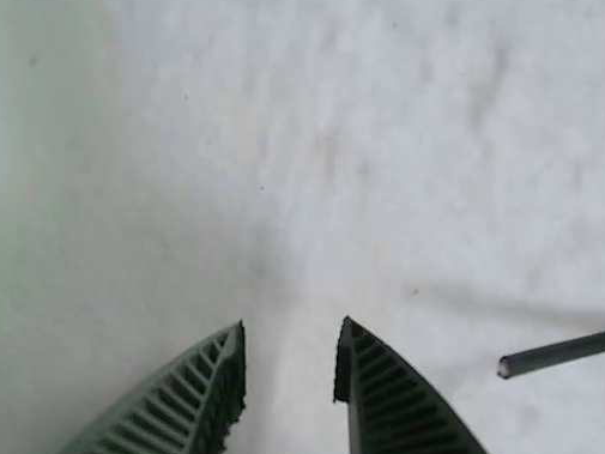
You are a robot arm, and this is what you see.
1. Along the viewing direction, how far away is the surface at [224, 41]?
In camera coordinates, the surface at [224, 41] has a depth of 14.7cm.
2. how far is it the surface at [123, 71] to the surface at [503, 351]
The straight-line distance between the surface at [123, 71] and the surface at [503, 351] is 12.5cm.
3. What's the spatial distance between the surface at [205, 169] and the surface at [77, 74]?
Measured in 3D, the distance from the surface at [205, 169] to the surface at [77, 74] is 4.6cm.
